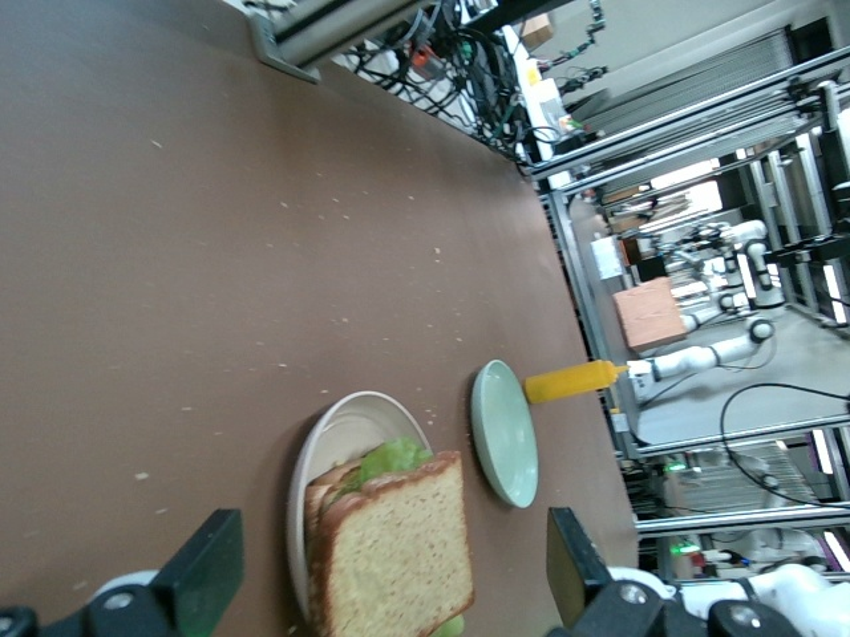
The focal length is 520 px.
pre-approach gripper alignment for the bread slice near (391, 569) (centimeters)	left 1.5; down 10.9
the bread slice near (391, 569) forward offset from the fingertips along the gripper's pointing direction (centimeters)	15.3
